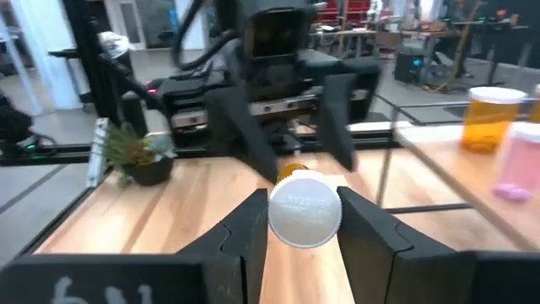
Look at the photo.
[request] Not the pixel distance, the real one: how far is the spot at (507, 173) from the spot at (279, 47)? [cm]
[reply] 21.6 centimetres
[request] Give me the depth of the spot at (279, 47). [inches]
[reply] 8.7 inches
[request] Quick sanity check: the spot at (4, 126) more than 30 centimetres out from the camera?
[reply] yep
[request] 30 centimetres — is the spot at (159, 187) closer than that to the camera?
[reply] nope
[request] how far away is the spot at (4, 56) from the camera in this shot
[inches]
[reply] 148.9 inches
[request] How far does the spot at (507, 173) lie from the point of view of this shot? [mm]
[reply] 227 millimetres
